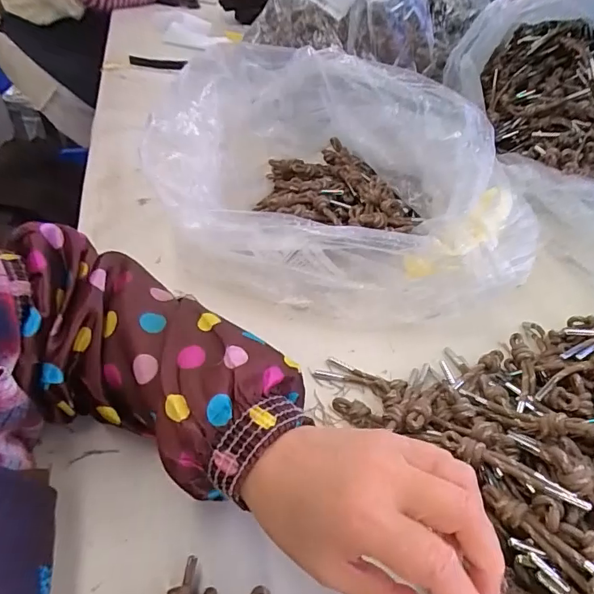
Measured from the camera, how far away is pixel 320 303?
42.2 cm

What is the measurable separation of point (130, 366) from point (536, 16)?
1.749 feet

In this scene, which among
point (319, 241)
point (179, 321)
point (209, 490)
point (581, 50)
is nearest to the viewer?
point (209, 490)

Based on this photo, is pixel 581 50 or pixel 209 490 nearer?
pixel 209 490

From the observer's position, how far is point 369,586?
0.201 metres

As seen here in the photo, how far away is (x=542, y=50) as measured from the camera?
0.620m

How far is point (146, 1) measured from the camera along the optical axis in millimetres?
1475

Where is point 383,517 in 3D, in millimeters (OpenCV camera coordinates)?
(37, 92, 184)

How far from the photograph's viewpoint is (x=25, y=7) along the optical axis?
4.528 feet

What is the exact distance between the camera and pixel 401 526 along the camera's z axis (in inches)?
7.15

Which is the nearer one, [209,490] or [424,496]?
[424,496]

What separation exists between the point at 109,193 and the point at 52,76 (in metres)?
1.179

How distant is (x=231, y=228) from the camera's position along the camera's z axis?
439 millimetres

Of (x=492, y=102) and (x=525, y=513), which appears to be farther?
(x=492, y=102)

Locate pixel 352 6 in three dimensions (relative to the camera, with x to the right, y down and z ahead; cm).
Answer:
(8.0, -40.8, 63.5)

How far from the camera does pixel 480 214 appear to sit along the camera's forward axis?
1.230 ft

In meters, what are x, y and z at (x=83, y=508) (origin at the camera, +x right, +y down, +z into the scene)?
(-0.135, 0.136, 0.309)

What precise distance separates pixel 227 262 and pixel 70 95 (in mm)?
1397

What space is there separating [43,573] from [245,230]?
289 mm

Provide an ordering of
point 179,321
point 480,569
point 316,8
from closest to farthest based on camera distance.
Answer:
point 480,569
point 179,321
point 316,8

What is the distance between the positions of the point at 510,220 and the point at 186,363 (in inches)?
12.60

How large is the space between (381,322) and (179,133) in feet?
0.913

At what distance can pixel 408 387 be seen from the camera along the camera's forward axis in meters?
0.349
